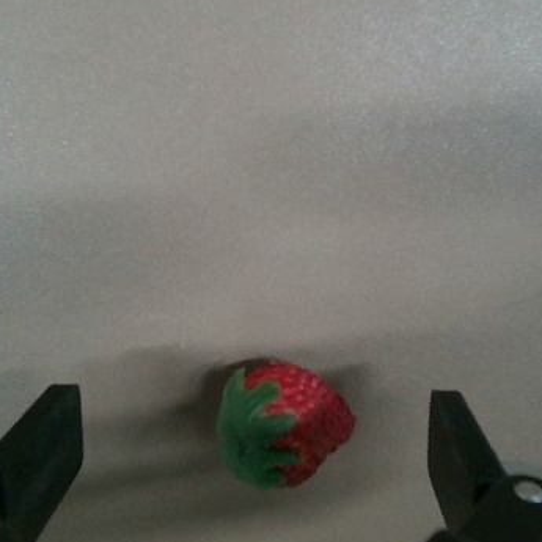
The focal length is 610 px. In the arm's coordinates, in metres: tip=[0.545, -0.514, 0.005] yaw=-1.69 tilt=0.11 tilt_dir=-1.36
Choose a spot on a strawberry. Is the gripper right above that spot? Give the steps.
Strawberry: pixel (283, 423)
Where the gripper would land: (255, 425)
Error right in the image ≈ 0.006 m
Error up in the image ≈ 0.007 m
Image right, in the arm's axes = (cos(yaw), sin(yaw)) = (cos(-1.69), sin(-1.69)) = (-0.119, -0.993)
Image up, in the arm's axes = (-sin(yaw), cos(yaw)) = (0.993, -0.119)
Move = error right · image right + error up · image up = 0.006 · (-0.119, -0.993) + 0.007 · (0.993, -0.119) = (0.006, -0.007) m
New position = tip + move = (0.545, -0.514) + (0.006, -0.007) = (0.551, -0.521) m
Length of the move = √(0.006² + (-0.007)²) = 0.009 m
Lined up (within 0.02 m)? 0.009 < 0.02, so yes
